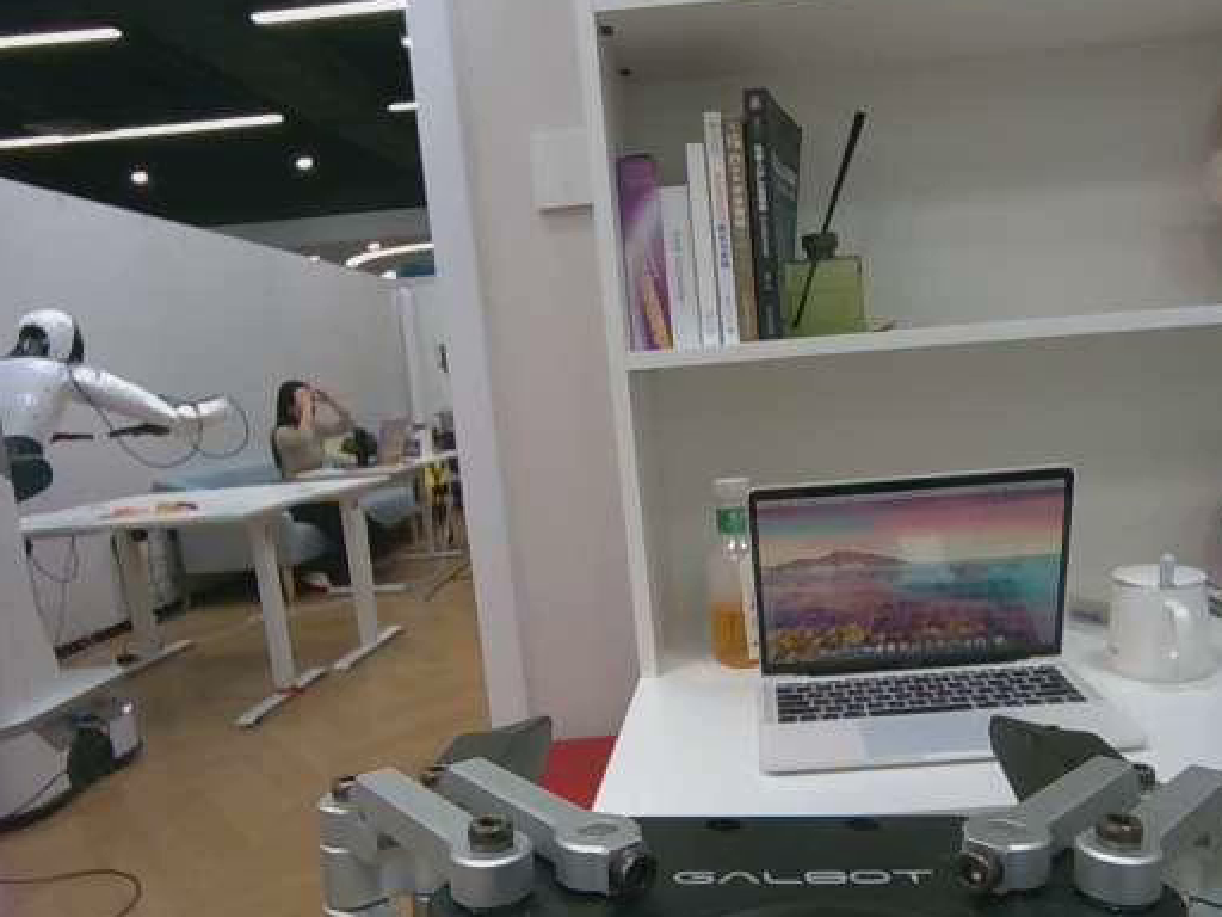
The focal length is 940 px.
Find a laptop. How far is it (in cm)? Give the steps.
Pixel: (908, 595)
Edge pixels: (933, 476), (954, 759)
Size in the image = √((954 - 933)² + (759 - 476)²) = 284 px
True size ≈ 25.3 cm
Distance from the camera = focal length · true size / size in the image = 940 · 25.3 / 284 = 83.7 cm
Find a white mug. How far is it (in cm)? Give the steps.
Pixel: (1158, 614)
Edge pixels: (1153, 563), (1164, 682)
Size in the image = √((1164 - 1153)² + (682 - 563)²) = 120 px
True size ≈ 11.4 cm
Distance from the camera = focal length · true size / size in the image = 940 · 11.4 / 120 = 89.3 cm
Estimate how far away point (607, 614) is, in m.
1.241
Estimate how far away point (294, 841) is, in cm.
229.5
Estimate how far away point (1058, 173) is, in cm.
113.2
